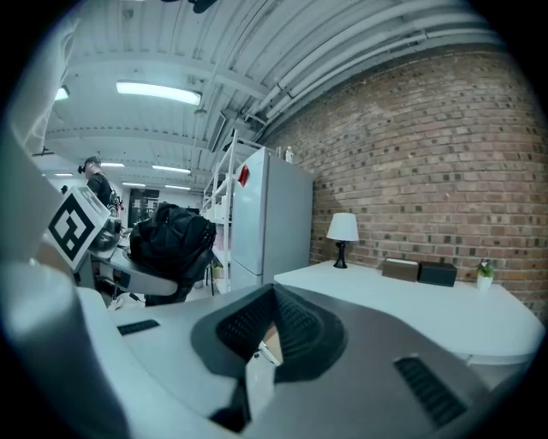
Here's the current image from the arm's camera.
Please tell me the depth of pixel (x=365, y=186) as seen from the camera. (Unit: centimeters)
82.8 centimeters
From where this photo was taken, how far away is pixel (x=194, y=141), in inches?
88.7 inches
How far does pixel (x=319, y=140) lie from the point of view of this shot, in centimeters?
117.5 centimeters
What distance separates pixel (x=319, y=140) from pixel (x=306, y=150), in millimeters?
192 millimeters
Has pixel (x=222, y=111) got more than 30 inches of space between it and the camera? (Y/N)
Y
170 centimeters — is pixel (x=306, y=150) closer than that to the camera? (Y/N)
Y
